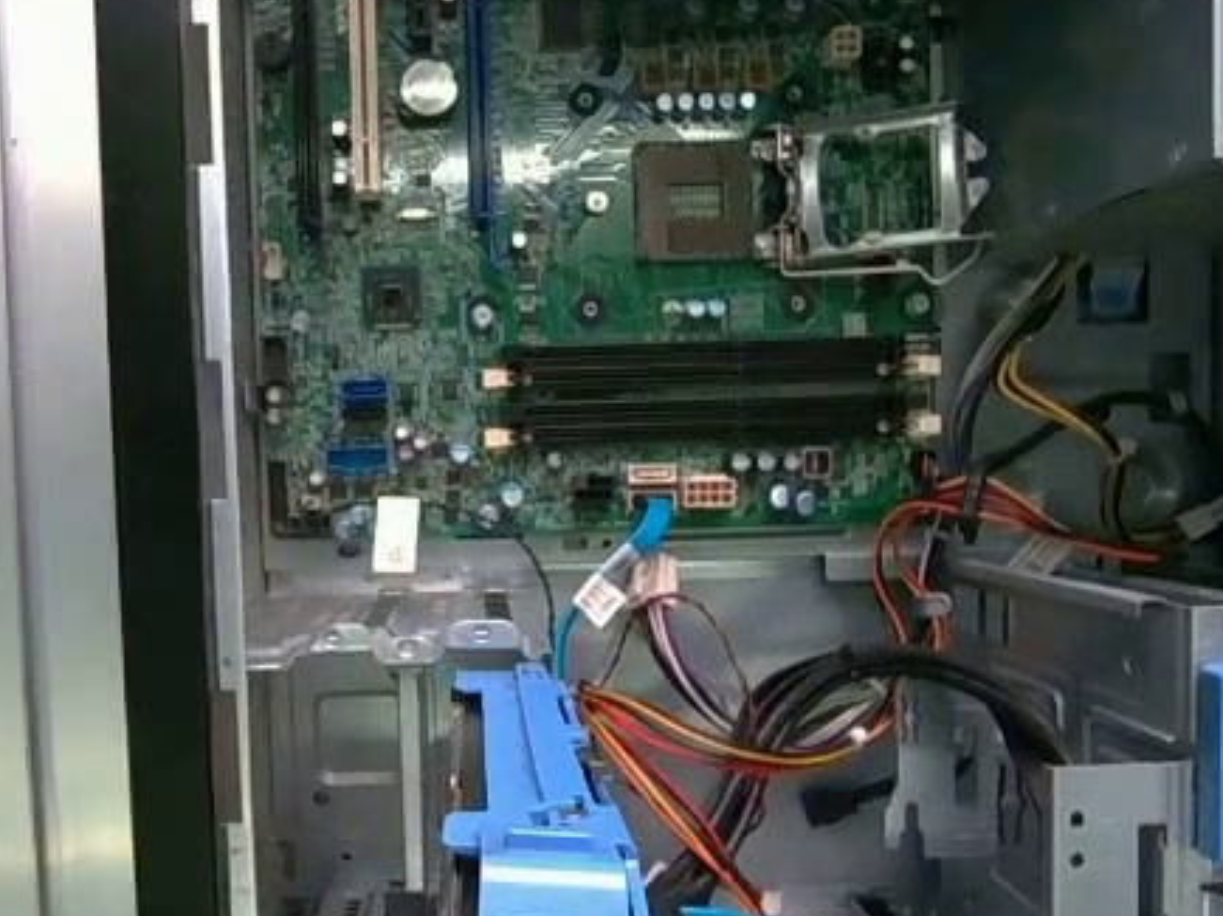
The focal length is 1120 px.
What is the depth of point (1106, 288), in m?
0.410
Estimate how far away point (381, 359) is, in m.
0.403
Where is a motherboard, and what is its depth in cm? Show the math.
Location: (545, 314)
Opposite edges: (257, 193), (936, 193)
Apparent size = 936 - 257 = 679 px
True size ≈ 24.1 cm
Depth = focal length × true size / apparent size = 1120 × 24.1 / 679 = 39.8 cm
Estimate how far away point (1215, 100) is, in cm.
25.9
